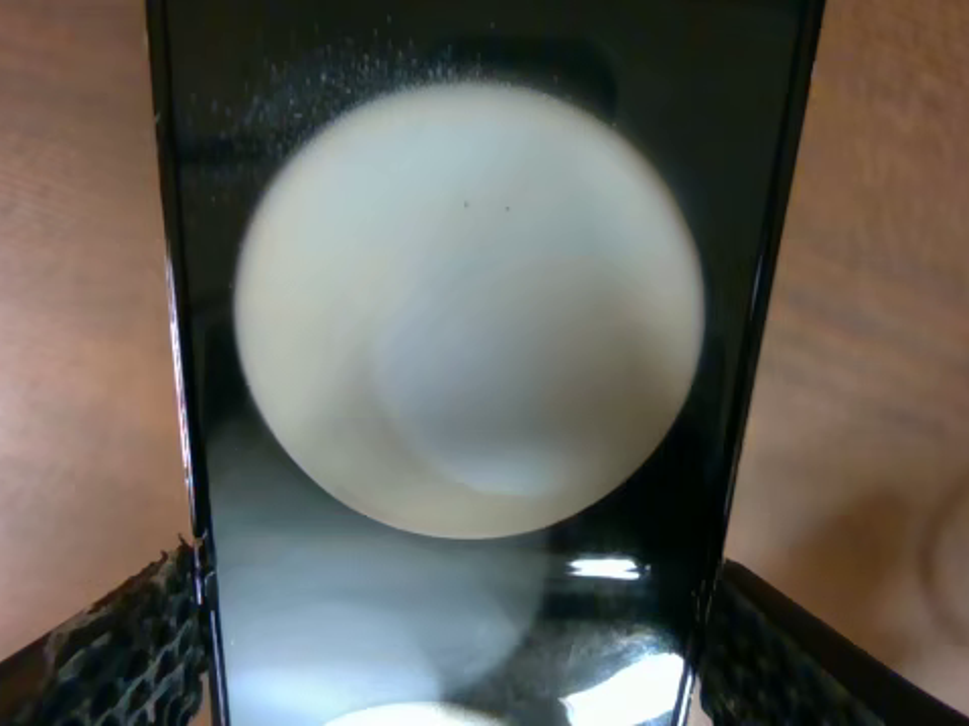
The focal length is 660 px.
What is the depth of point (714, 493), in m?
0.092
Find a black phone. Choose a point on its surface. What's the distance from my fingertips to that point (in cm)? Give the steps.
Where the fingertips would meet: pixel (458, 595), depth ≈ 9.5 cm
Black phone: pixel (390, 623), depth ≈ 9.6 cm
Ahead = object depth - fingertip depth = 9.6 - 9.5 = 0.1 cm
Right of the fingertips ≈ -1.0 cm
Down from the fingertips ≈ 0.4 cm
Straight-line distance = √(ahead² + right² + down²) = √(0.1² + (-1.0)² + 0.4²) = 1.1 cm
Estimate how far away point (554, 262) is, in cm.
8.3
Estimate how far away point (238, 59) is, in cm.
7.7
